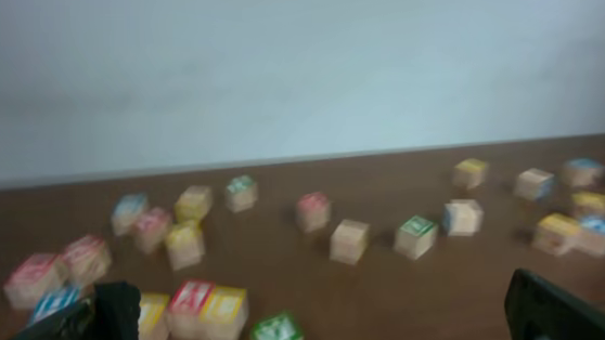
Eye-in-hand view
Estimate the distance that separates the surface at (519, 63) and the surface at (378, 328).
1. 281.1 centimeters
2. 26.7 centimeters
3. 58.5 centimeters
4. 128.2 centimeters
3. 58.5 centimeters
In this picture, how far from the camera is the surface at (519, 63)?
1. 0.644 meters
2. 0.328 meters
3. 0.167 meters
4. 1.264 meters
1. 0.644 meters
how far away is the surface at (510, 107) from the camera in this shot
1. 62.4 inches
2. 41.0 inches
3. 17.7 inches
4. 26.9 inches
4. 26.9 inches
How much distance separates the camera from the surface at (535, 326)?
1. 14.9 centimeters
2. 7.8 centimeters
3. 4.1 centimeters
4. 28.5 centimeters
2. 7.8 centimeters
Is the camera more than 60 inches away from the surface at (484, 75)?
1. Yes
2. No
2. No
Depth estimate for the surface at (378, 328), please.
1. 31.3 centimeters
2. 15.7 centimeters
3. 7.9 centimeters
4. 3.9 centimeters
1. 31.3 centimeters
